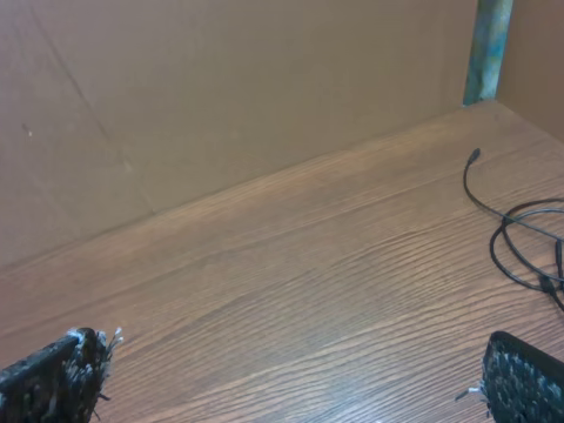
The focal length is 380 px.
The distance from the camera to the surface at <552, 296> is 460 millimetres.
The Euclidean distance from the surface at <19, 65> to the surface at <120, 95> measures 130 millimetres.
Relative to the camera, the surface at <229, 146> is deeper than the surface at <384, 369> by 254 millimetres.
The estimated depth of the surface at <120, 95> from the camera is 599 millimetres.
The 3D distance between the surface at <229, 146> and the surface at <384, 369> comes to 456 millimetres.
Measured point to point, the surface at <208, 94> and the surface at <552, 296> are 577 millimetres apart.
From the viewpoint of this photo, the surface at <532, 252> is 514 millimetres away.
